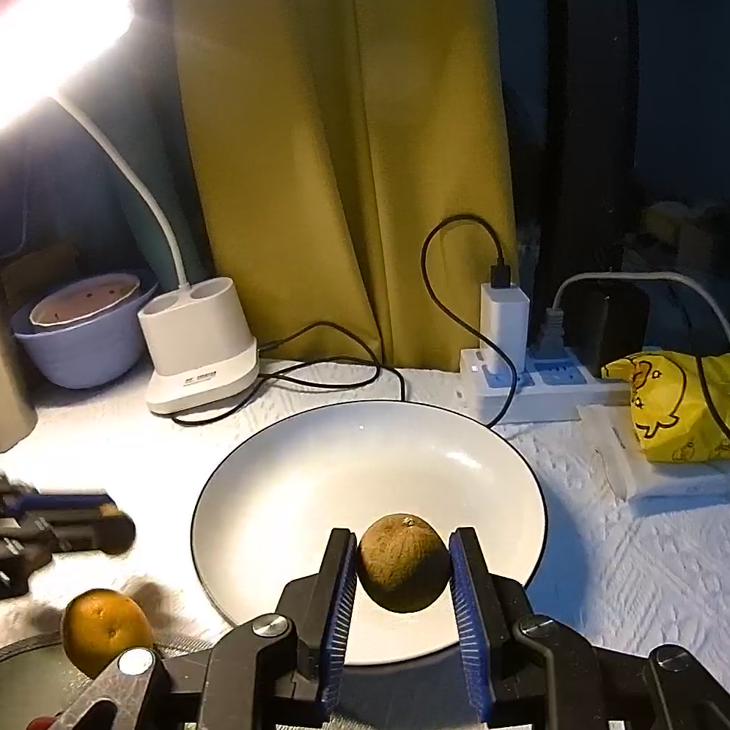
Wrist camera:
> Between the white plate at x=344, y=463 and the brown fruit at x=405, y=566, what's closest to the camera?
brown fruit
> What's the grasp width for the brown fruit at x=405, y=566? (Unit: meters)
0.023
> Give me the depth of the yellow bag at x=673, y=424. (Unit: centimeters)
23.3
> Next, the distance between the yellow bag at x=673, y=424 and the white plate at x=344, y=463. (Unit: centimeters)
20.3
